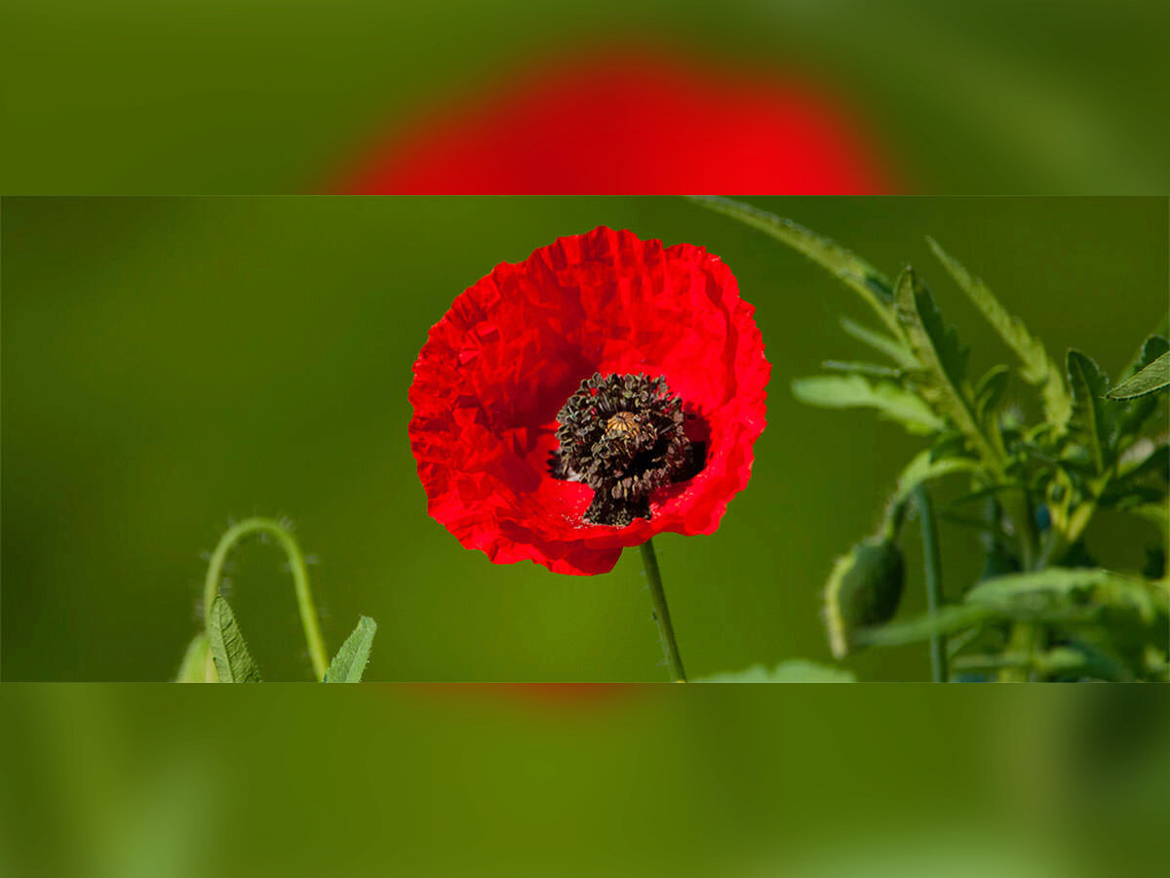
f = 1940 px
Can you estimate how wide the red poppy flower actually is?
=> The red poppy flower measures 7.2 cm across.
What's the range from the camera to the yellow-green leaf located at <1016, 340>?
=> The yellow-green leaf located at <1016, 340> is at a depth of 37.3 cm.
What is the direct line distance between the green leaf located at <812, 250> and the yellow-green leaf located at <1016, 340>?
=> The actual distance between the green leaf located at <812, 250> and the yellow-green leaf located at <1016, 340> is close to 4.3 cm.
